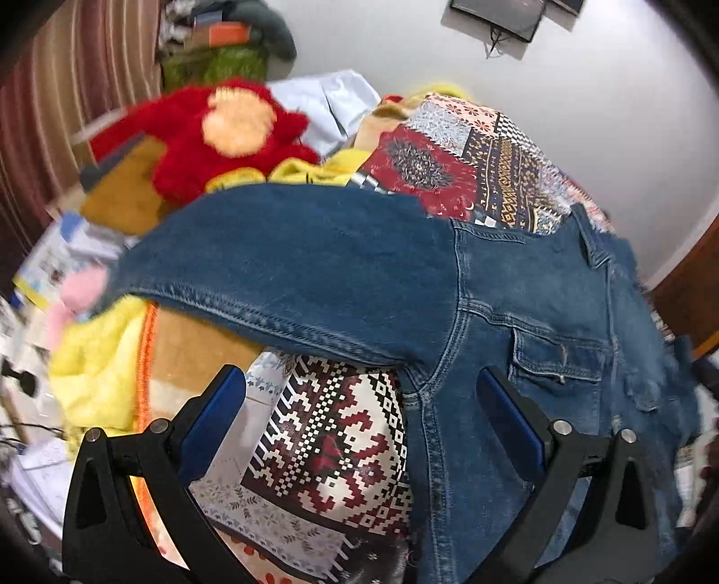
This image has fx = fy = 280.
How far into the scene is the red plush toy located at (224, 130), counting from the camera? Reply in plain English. 316 millimetres from the camera.
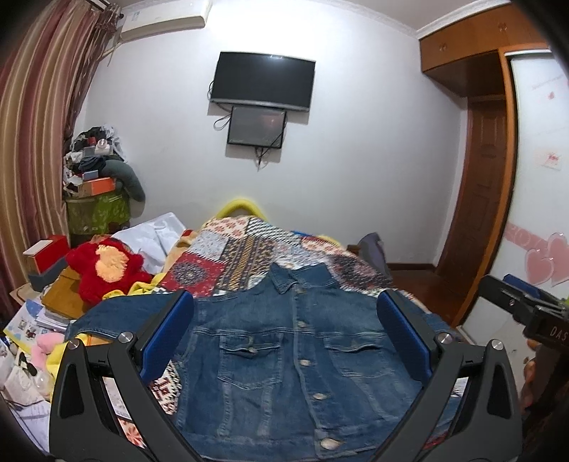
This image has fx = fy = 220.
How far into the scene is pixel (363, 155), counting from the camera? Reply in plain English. 1653 millimetres from the camera.
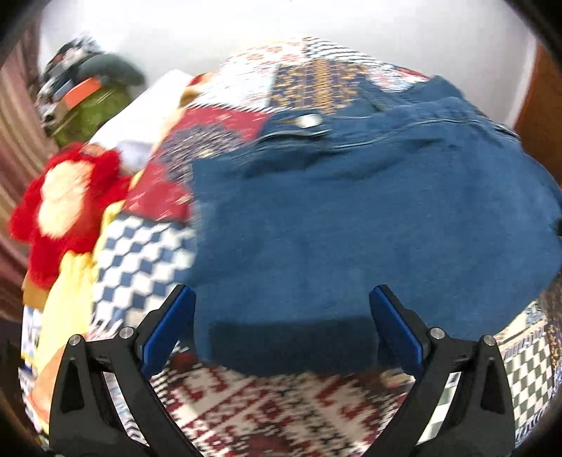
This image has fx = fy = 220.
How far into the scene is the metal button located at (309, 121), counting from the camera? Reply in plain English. 189 millimetres from the camera.
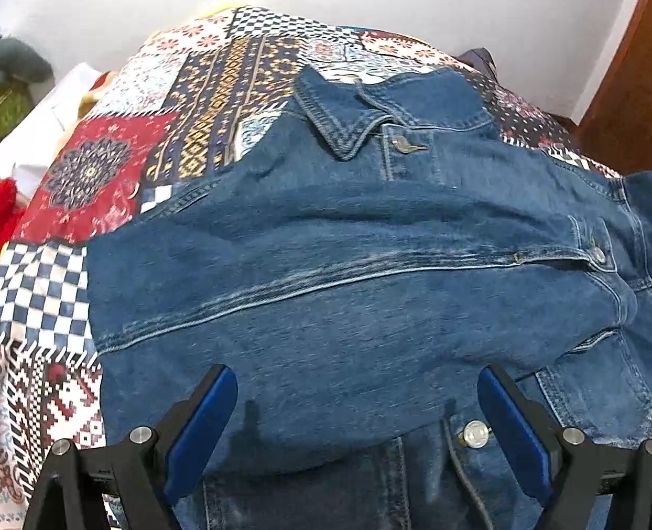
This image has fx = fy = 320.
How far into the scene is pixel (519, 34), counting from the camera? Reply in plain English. 1109 millimetres from the camera.
